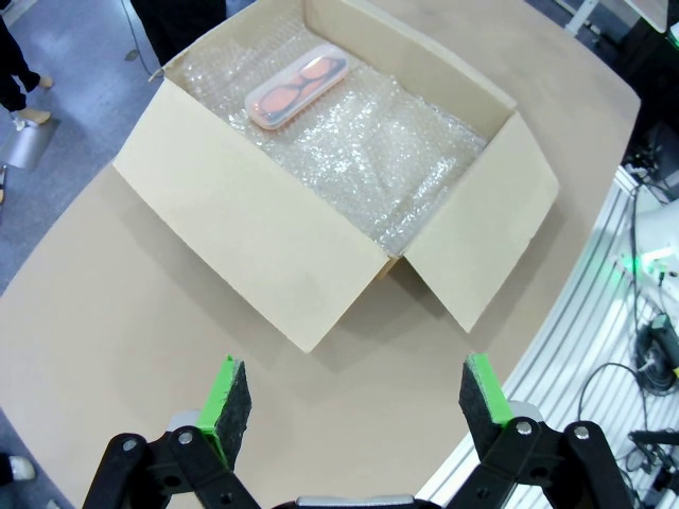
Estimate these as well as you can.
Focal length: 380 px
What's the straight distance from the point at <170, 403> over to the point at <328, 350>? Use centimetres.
Around 20 centimeters.
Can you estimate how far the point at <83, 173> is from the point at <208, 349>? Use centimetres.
Around 147 centimeters.
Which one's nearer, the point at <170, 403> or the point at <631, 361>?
The point at <170, 403>.
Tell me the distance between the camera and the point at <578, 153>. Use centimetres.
Around 53 centimeters.
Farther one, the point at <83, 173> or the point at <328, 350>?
The point at <83, 173>.
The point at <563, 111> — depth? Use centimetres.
Around 55 centimeters.
